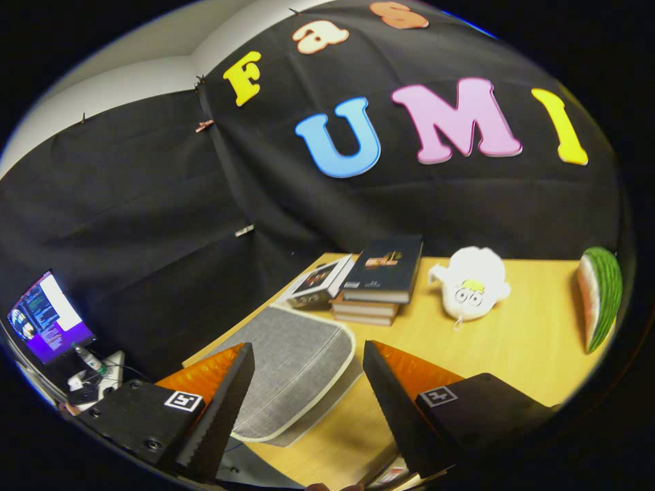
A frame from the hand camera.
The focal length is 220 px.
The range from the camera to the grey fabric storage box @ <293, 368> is 258 millimeters.
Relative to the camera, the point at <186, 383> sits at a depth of 72 millimeters.
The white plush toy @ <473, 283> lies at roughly 391 millimeters from the camera.
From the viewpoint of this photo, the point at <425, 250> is 795 millimeters away.
